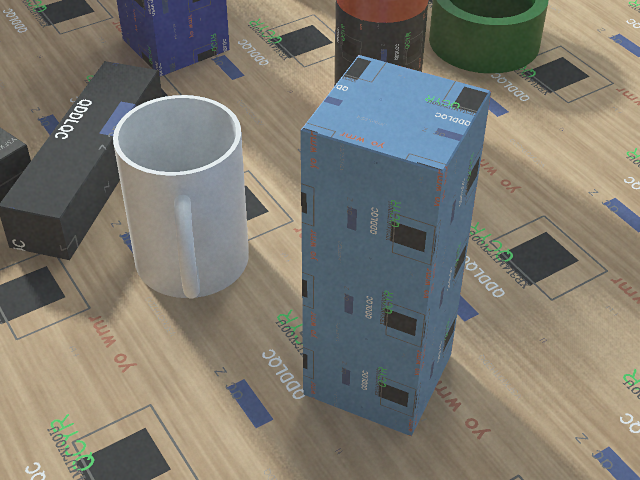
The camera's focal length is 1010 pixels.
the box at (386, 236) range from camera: 49.9 cm
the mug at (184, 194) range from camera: 61.4 cm
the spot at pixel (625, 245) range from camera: 71.7 cm
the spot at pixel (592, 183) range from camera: 76.4 cm
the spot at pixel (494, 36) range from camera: 83.7 cm
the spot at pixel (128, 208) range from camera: 64.7 cm
